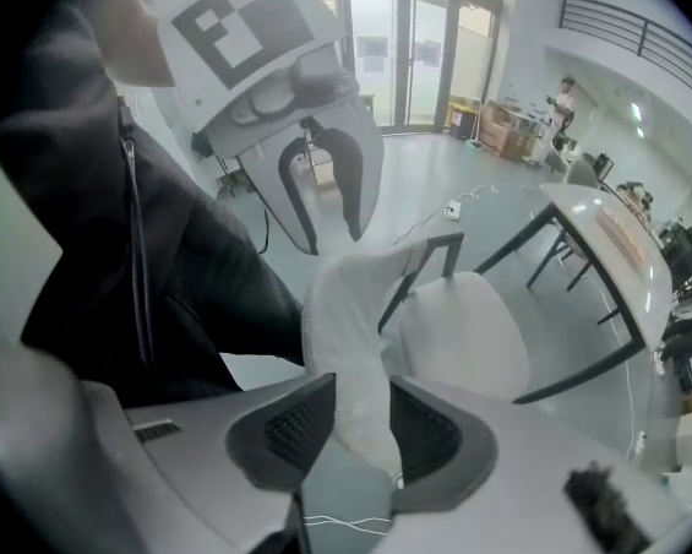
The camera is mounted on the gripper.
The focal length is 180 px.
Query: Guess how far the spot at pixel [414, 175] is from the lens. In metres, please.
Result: 1.752 metres
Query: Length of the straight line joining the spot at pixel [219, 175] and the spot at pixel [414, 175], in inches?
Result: 96.3 inches
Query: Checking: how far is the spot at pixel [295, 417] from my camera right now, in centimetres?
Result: 6.5 centimetres
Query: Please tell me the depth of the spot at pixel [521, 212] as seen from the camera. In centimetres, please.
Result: 134.3 centimetres
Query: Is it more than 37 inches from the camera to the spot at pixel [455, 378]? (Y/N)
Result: N
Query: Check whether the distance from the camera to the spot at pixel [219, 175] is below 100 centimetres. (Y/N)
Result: N
